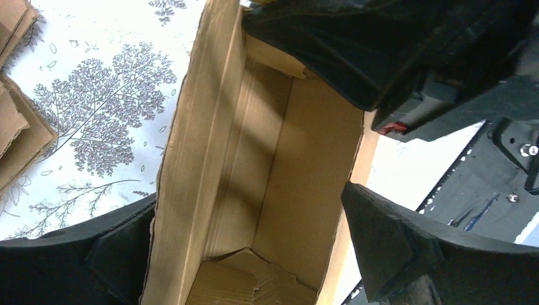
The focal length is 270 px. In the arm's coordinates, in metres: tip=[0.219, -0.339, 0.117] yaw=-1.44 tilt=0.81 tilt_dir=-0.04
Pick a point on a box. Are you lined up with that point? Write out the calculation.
Box: at (264, 152)
Where the gripper would land, going straight down: (252, 173)
Error right in the picture ≈ 0.010 m
Error up in the picture ≈ 0.016 m
Picture right, in the arm's axes = (cos(yaw), sin(yaw)) = (cos(-1.44), sin(-1.44)) = (0.130, -0.991)
Picture up, in the arm's axes = (-sin(yaw), cos(yaw)) = (0.991, 0.130)
Move = error right × picture right + error up × picture up = 0.010 × (0.130, -0.991) + 0.016 × (0.991, 0.130) = (0.017, -0.008) m
New position = tip + move = (0.219, -0.339) + (0.017, -0.008) = (0.236, -0.347) m
Distance to move = √(0.017² + (-0.008)²) = 0.019 m
Lined up (within 0.02 m)? 0.019 < 0.02, so yes
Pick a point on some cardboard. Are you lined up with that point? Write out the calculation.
Cardboard: at (36, 136)
Where the gripper would land, going straight down: (252, 173)
Error right in the picture ≈ -0.152 m
Error up in the picture ≈ 0.027 m
Picture right, in the arm's axes = (cos(yaw), sin(yaw)) = (cos(-1.44), sin(-1.44)) = (0.130, -0.991)
Picture up, in the arm's axes = (-sin(yaw), cos(yaw)) = (0.991, 0.130)
Move = error right × picture right + error up × picture up = -0.152 × (0.130, -0.991) + 0.027 × (0.991, 0.130) = (0.007, 0.154) m
New position = tip + move = (0.219, -0.339) + (0.007, 0.154) = (0.226, -0.185) m
Distance to move = √(0.007² + 0.154²) = 0.154 m
Lined up (within 0.02 m)? 0.154 ≥ 0.02, so no
